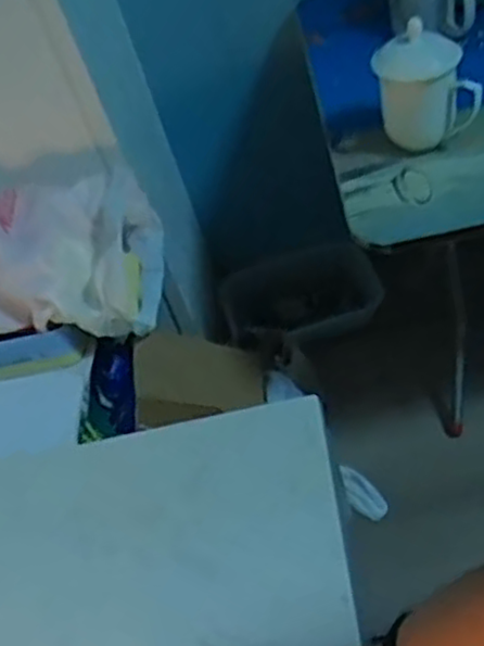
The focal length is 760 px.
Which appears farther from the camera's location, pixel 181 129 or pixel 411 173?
pixel 181 129

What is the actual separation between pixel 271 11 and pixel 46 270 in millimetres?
602

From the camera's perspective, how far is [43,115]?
3.344ft

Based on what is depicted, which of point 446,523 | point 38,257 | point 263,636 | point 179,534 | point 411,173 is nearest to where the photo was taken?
point 263,636

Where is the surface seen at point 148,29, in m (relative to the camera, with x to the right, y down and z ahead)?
(-0.156, -0.500, 1.432)

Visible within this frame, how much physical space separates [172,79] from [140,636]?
1098mm

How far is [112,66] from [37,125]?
1.262ft

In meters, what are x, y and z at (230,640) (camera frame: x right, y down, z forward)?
(-0.011, 0.264, 0.609)

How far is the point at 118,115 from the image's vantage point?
1.434 m

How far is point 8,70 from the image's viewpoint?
980 mm

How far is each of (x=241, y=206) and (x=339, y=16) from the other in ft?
1.638

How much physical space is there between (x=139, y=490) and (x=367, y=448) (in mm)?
613

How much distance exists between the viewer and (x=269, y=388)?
1.116m

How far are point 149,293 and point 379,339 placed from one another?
0.583 m

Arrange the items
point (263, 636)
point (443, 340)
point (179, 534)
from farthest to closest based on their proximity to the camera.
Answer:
point (443, 340)
point (179, 534)
point (263, 636)

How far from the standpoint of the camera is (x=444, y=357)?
4.739ft

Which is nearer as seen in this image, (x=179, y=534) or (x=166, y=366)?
(x=179, y=534)

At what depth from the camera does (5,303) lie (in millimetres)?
983

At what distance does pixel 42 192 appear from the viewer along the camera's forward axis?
1.027 metres

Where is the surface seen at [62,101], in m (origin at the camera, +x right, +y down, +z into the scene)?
(-0.215, -0.265, 1.010)

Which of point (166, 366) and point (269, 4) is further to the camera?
point (269, 4)

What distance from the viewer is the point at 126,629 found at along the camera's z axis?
0.632 m

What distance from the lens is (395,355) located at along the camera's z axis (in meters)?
1.478
